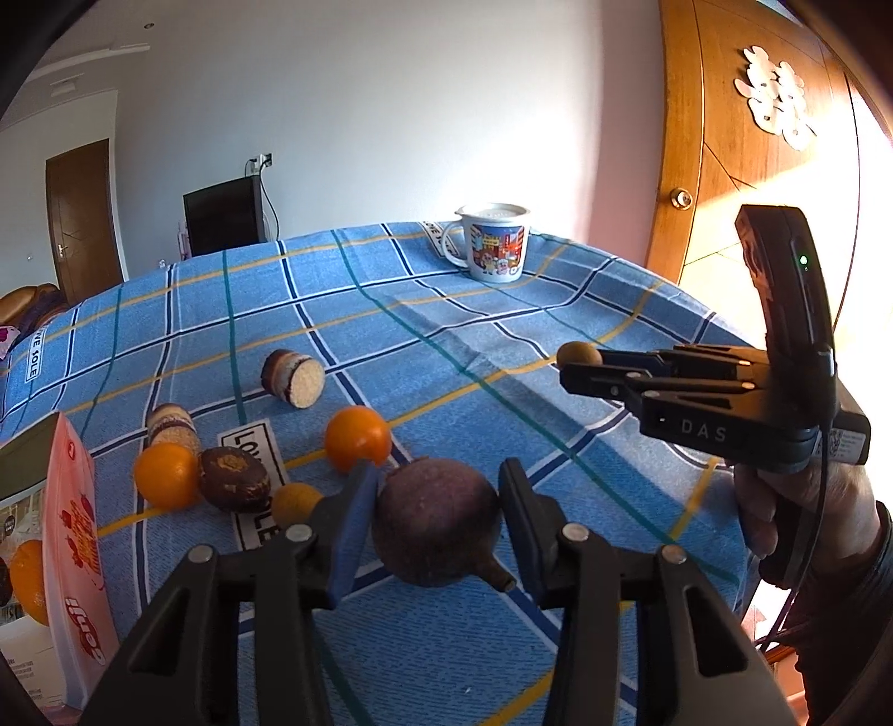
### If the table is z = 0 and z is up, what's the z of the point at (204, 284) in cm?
3.6 cm

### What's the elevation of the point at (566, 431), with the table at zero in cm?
0.0 cm

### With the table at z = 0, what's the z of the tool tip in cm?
3.3 cm

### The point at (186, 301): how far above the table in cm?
2.6 cm

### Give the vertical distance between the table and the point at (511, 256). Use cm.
3.2 cm

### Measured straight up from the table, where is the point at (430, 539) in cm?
4.2 cm

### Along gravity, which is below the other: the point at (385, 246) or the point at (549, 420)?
the point at (549, 420)

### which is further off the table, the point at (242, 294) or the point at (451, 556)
the point at (451, 556)

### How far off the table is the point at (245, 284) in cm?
2.4 cm

